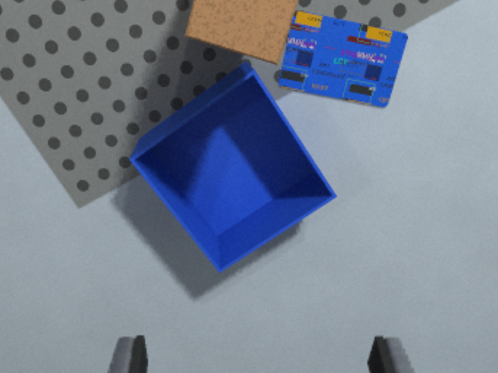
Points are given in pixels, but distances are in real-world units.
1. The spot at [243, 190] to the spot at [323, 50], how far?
12.0cm
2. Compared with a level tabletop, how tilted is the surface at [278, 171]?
0 degrees
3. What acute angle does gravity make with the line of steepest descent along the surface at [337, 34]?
90 degrees
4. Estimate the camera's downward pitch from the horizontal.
72 degrees
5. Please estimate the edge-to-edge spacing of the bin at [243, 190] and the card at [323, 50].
1.1cm
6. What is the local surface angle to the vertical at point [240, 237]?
0 degrees
